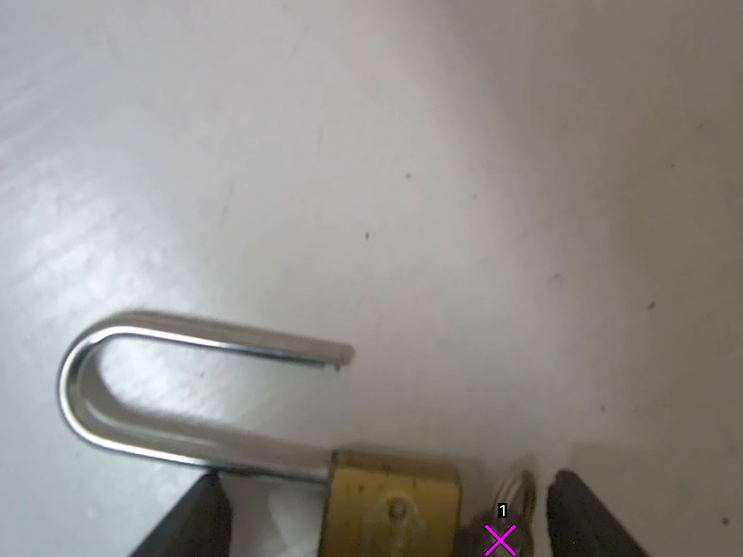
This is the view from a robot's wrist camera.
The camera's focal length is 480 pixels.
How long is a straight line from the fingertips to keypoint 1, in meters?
0.03
